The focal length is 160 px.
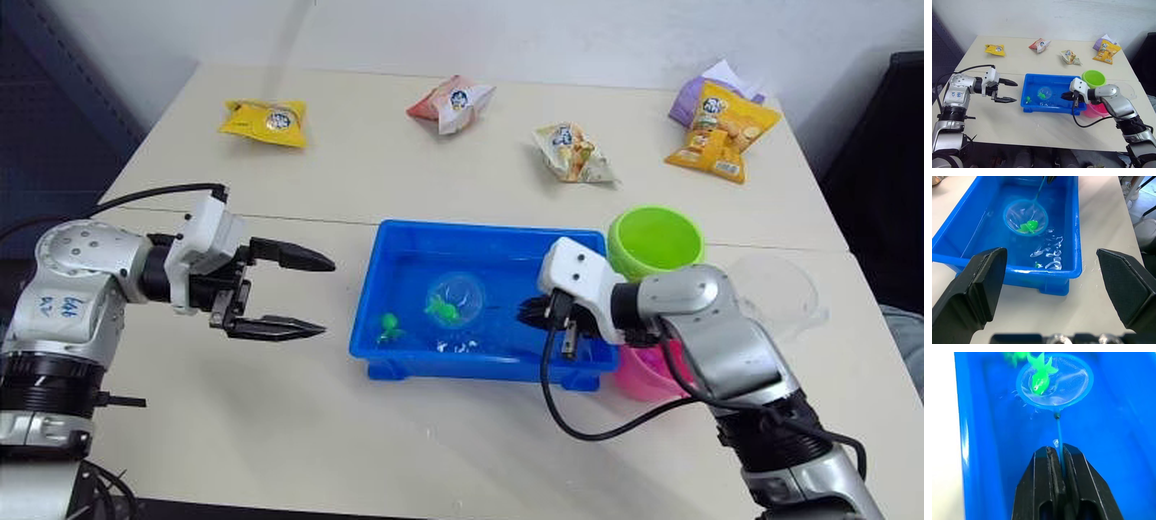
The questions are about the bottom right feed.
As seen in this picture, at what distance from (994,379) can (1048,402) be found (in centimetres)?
8.5

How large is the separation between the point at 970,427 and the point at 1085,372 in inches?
4.78

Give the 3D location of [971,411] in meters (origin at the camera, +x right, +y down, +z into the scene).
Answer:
(-0.052, -0.018, 0.111)

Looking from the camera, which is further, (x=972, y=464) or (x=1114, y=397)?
(x=1114, y=397)

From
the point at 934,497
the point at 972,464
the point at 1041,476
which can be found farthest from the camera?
the point at 934,497

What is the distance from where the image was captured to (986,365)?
0.623 ft

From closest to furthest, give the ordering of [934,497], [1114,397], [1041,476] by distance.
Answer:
[1041,476] → [934,497] → [1114,397]

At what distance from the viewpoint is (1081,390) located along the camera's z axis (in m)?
0.15

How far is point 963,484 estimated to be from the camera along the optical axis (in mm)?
87

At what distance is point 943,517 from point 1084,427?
0.16 metres

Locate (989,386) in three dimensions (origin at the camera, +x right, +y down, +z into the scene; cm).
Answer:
(-6.5, -5.9, 18.7)

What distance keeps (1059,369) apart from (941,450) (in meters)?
0.15

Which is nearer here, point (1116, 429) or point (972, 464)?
point (972, 464)

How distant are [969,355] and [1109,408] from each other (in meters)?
0.16

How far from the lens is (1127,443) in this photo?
0.18 metres

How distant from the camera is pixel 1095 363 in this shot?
0.21 meters

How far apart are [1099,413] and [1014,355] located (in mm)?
129

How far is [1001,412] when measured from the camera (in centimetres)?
17.4

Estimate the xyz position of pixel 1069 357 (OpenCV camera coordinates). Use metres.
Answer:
(0.027, -0.083, 0.164)

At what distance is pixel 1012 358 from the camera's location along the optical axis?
0.20 m

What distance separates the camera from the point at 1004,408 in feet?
0.58

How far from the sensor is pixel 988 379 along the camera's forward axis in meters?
0.19

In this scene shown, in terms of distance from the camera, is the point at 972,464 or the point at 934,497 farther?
the point at 934,497
